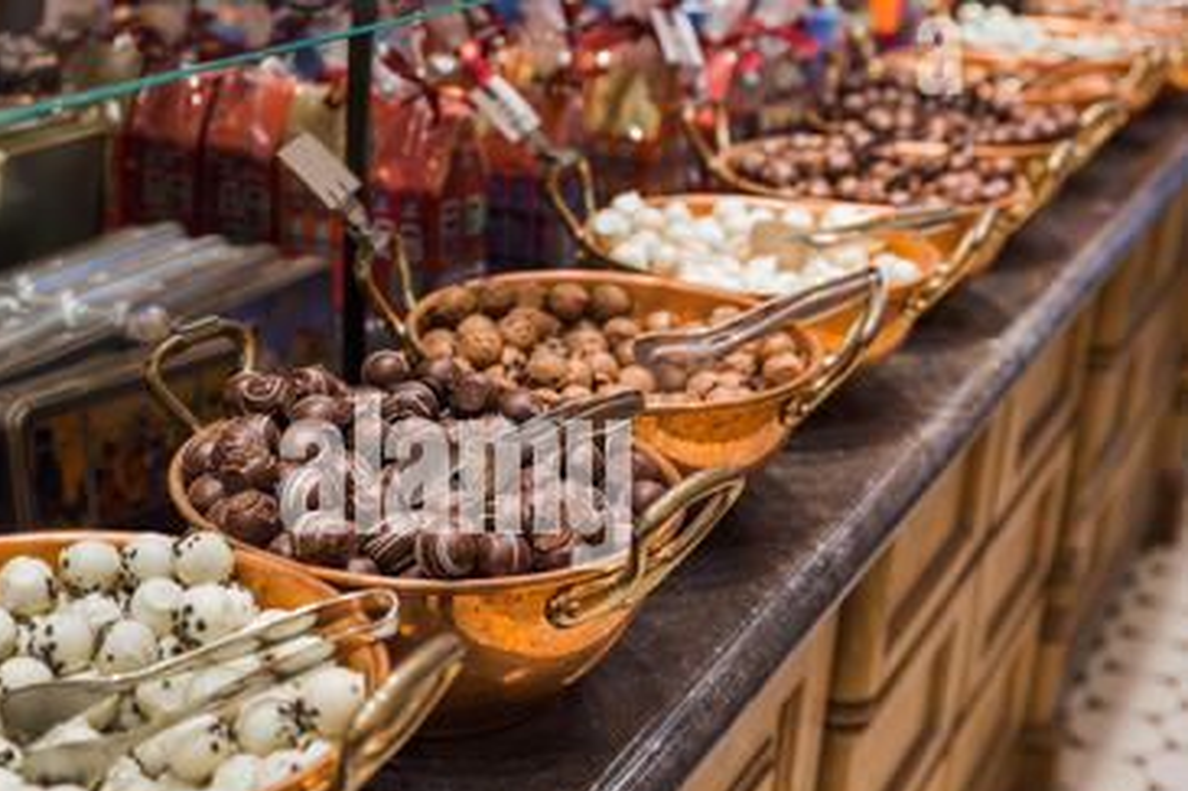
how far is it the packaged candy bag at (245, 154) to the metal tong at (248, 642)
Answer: approx. 0.79 meters
